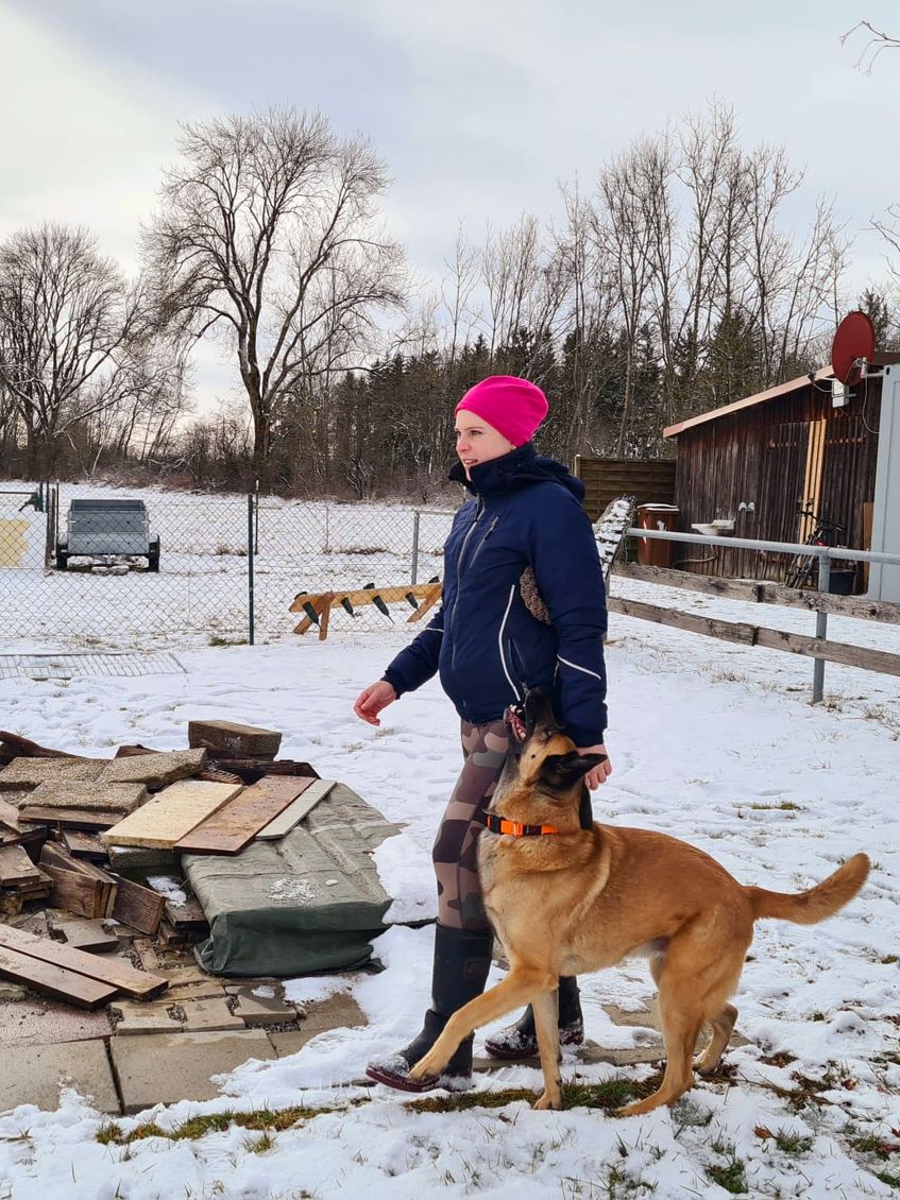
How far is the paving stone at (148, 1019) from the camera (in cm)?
366.4
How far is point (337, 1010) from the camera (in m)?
3.787
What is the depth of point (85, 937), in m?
4.293
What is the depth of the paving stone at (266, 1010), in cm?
374.8
